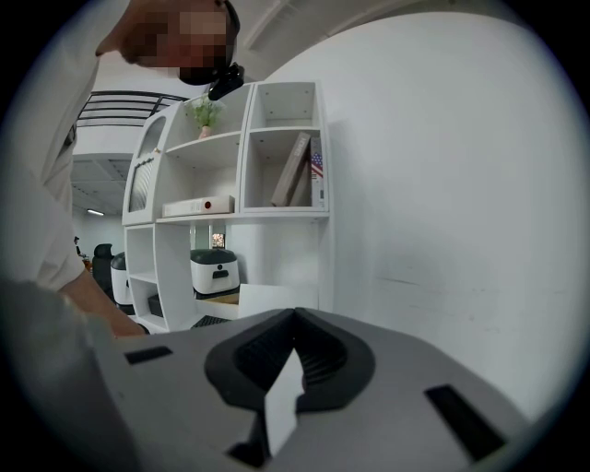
A straight line from the surface at (343,213) to the surface at (407,128) would be 18 in long.
The distance from the camera to the surface at (187,303) is 23 in.
From where the picture was taken, the surface at (168,215) is about 17 in away.
Relative to the camera, the surface at (261,198) sits at a depth of 25 in.
The camera sees the surface at (343,213) at a depth of 25 in.
From the lens, the surface at (417,187) is about 15 in away.
Of the two, the surface at (218,129) and the surface at (407,128), the one nearest the camera is the surface at (407,128).
